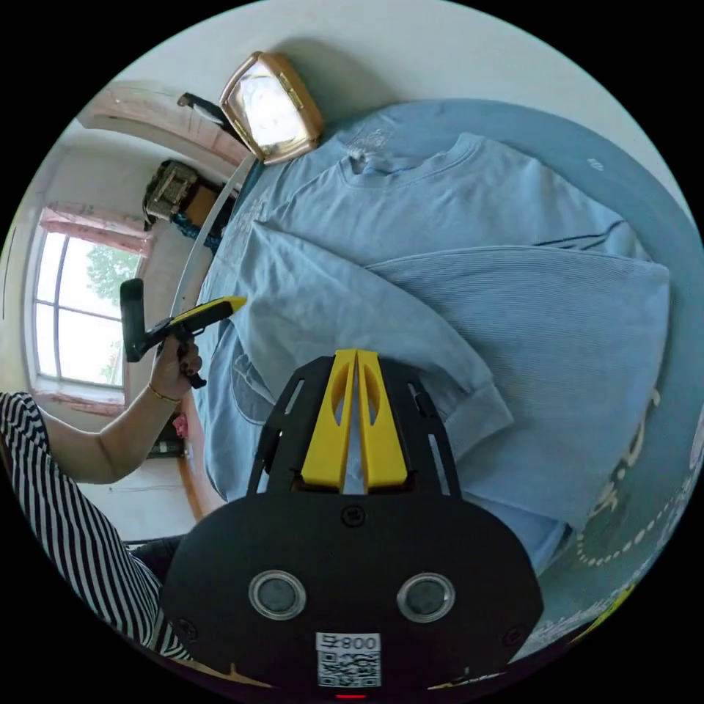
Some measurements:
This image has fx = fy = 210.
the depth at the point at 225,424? about 45 cm
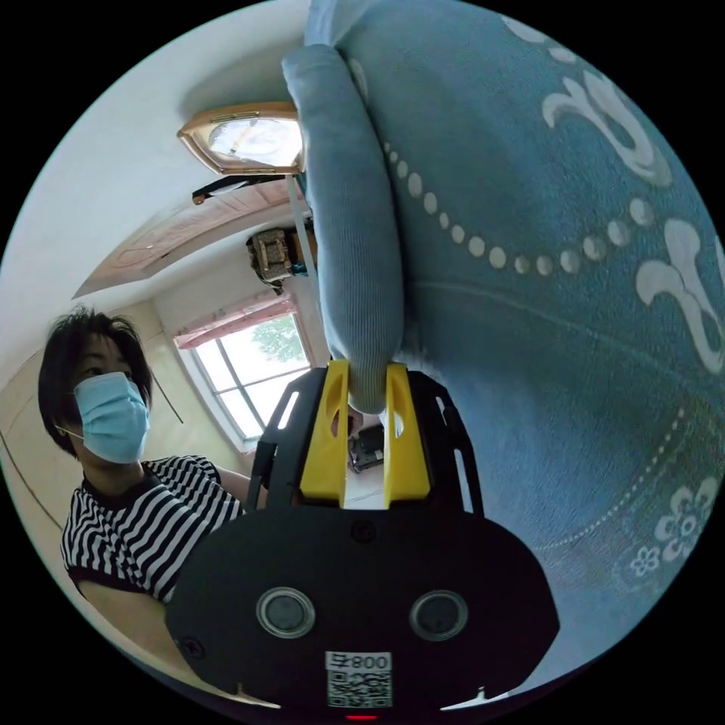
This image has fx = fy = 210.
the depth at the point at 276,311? about 313 cm
